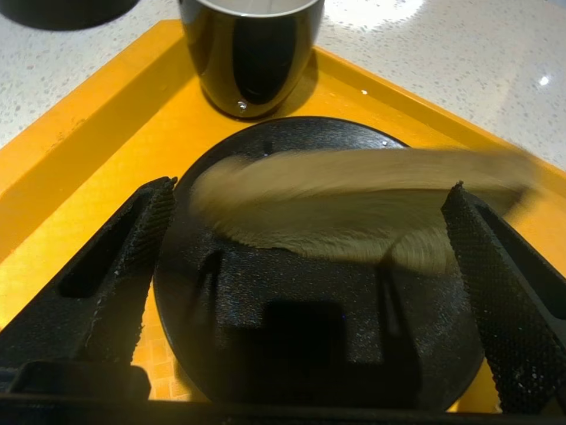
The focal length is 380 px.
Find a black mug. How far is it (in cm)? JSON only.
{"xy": [251, 54], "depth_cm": 22.0}
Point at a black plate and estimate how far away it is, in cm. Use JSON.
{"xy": [272, 133], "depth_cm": 25.8}
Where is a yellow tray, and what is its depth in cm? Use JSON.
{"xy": [72, 177], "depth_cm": 24.5}
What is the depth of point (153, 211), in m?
0.109
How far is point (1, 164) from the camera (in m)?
0.222
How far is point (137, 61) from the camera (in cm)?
26.7
